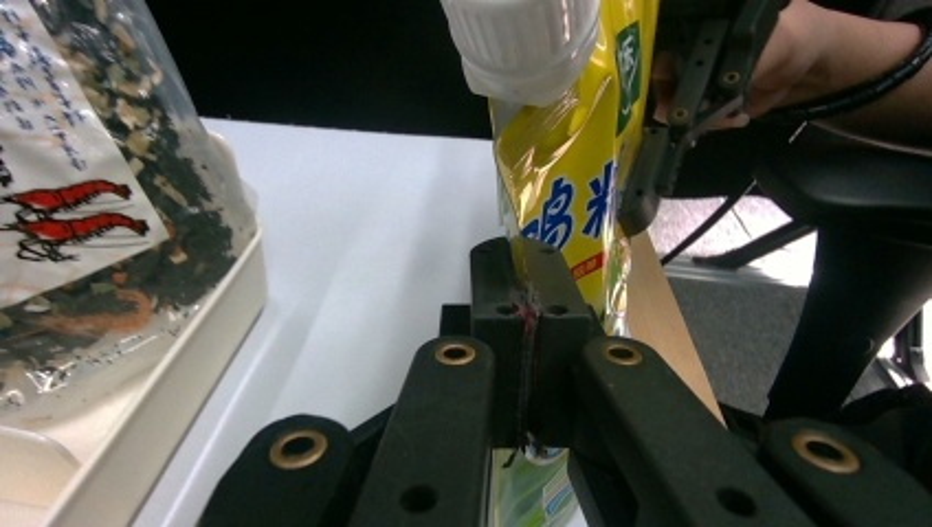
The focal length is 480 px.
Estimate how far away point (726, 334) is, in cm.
113.0
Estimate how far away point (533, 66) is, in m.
0.10
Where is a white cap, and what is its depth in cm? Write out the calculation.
Location: (522, 38)
Edges: (460, 52), (590, 52)
Size in the image = 590 - 460 = 130 px
Real size ≈ 2.6 cm
Depth = focal length · real size / size in the image = 480 · 2.6 / 130 = 9.6 cm
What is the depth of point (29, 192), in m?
0.17
